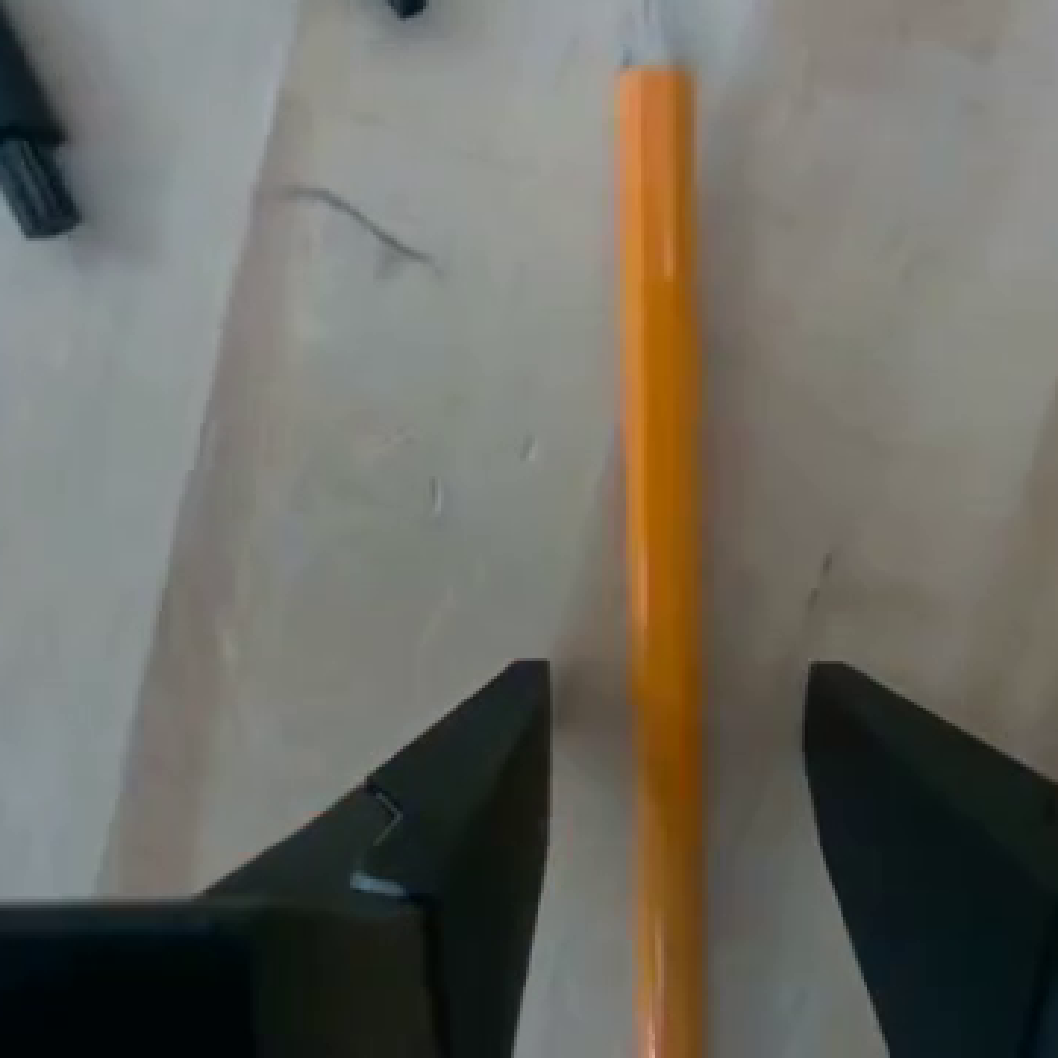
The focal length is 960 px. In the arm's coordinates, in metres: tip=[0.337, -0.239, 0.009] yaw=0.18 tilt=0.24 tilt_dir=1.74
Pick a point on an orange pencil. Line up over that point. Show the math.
Orange pencil: pixel (656, 442)
Where the gripper would land: (681, 703)
Error right in the picture ≈ -0.003 m
Error up in the picture ≈ 0.030 m
Picture right, in the arm's axes = (cos(yaw), sin(yaw)) = (cos(0.18), sin(0.18)) = (0.984, 0.179)
Picture up, in the arm's axes = (-sin(yaw), cos(yaw)) = (-0.179, 0.984)
Move = error right · picture right + error up · picture up = -0.003 · (0.984, 0.179) + 0.030 · (-0.179, 0.984) = (-0.008, 0.029) m
Target = tip + move = (0.337, -0.239) + (-0.008, 0.029) = (0.329, -0.210) m
Length of the move = √((-0.008)² + 0.029²) = 0.030 m
Lined up already (within 0.02 m)? 0.030 ≥ 0.02, so no
